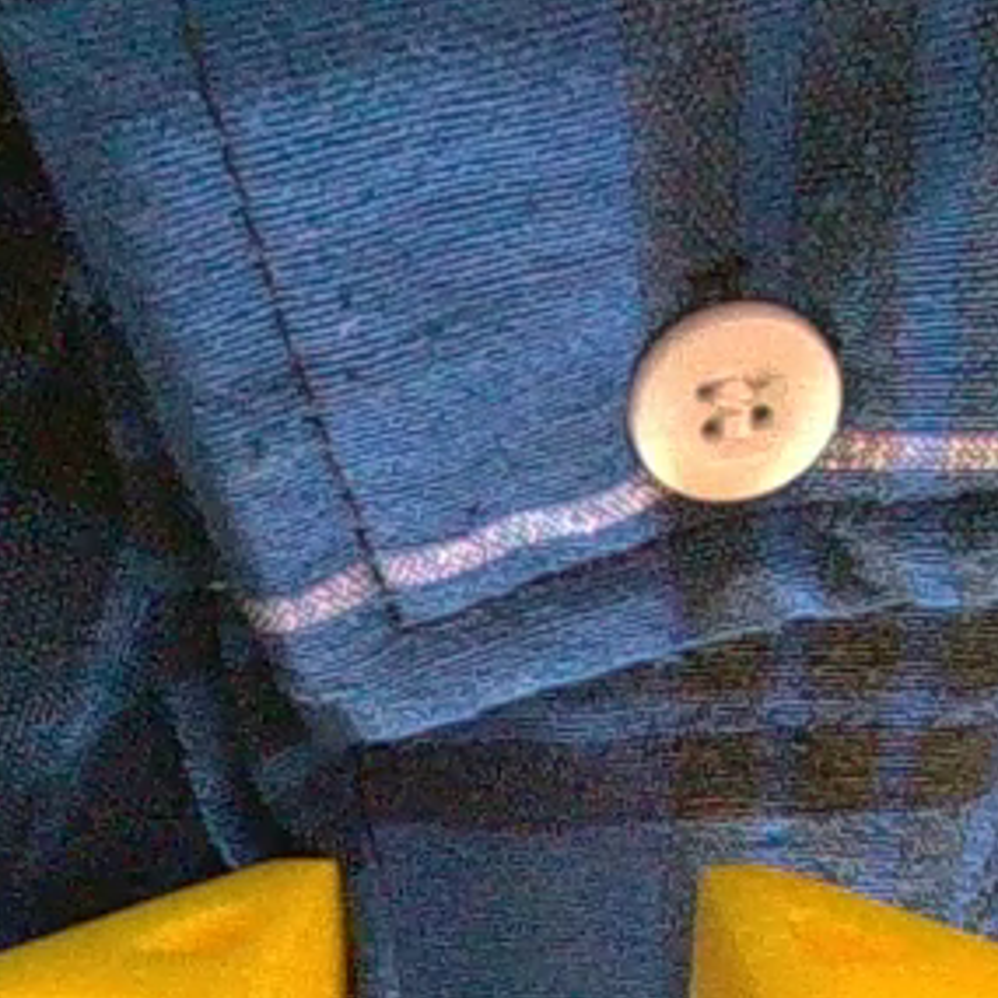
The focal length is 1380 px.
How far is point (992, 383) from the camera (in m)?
0.07
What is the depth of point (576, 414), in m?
0.07
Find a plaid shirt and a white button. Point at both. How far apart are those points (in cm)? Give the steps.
Plaid shirt: at (68, 183), depth ~ 6.1 cm
White button: at (737, 393), depth ~ 7.3 cm
Gap in the image plane ~ 3.3 cm
Depth gap = 7.3 - 6.1 = 1.2 cm
Distance = sqrt(gap in the image plane**2 + depth gap**2) = sqrt(3.3**2 + 1.2**2) = 3.5 cm
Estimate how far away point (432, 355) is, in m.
0.07
